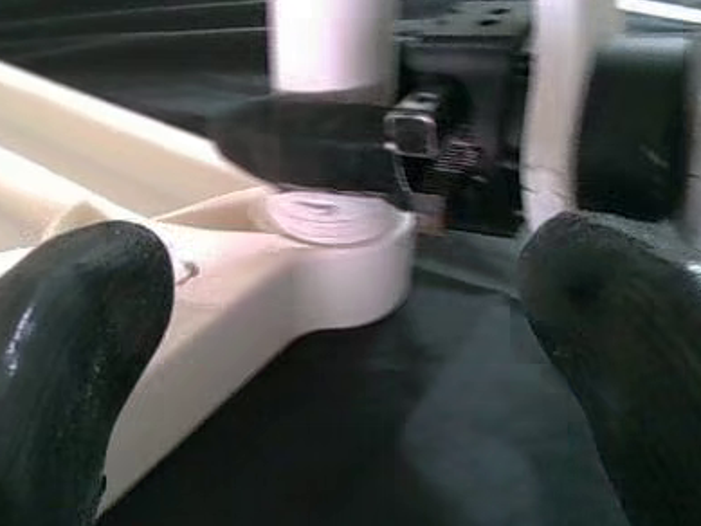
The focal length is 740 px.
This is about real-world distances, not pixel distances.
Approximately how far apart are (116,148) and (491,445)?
179 mm

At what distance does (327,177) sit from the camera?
0.631ft

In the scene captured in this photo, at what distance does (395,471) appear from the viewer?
206 mm

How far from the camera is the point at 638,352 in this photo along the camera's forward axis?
77 mm

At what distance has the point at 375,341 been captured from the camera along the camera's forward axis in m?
0.247

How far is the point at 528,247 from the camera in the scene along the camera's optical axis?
4.02 inches

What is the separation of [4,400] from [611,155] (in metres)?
0.137

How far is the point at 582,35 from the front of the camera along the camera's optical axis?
0.157 metres

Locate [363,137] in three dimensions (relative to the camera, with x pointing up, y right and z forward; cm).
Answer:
(3.1, 0.3, 18.1)

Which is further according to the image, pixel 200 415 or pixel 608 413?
pixel 200 415

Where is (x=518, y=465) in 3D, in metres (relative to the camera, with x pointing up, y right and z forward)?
(-0.054, 0.045, 0.205)

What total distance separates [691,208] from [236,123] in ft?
0.372

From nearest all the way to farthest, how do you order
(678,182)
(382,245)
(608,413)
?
(608,413) < (678,182) < (382,245)

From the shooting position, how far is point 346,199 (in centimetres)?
20.3

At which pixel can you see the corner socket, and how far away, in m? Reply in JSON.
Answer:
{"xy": [325, 229], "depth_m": 0.212}

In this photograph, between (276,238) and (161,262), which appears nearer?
(161,262)

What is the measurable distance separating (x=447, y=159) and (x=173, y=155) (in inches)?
4.88

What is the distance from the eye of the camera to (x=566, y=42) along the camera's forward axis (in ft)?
0.513
